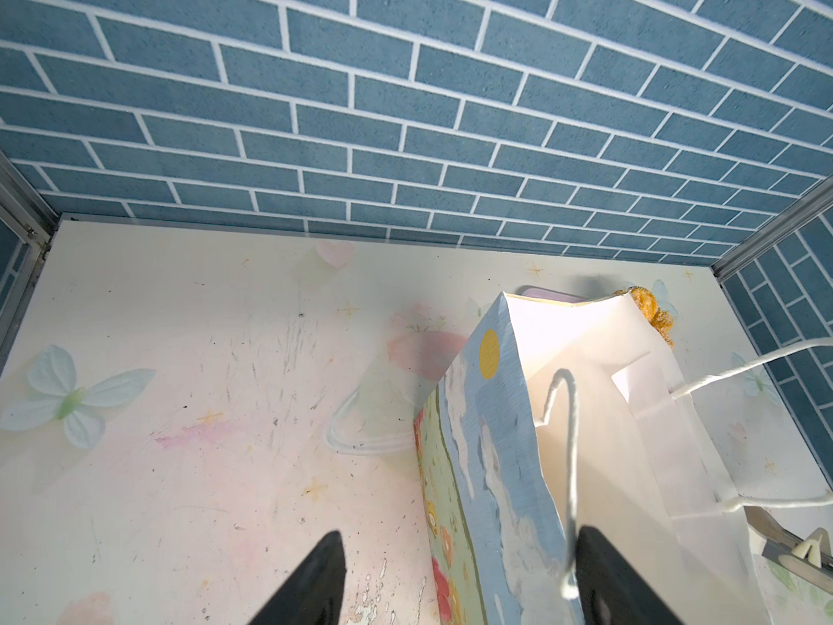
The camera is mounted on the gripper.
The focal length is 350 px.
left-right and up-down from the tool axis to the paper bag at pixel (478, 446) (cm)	1.3 to the right, 6.7 down
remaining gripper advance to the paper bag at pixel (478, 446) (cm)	10.8
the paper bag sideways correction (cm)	1.3 to the right
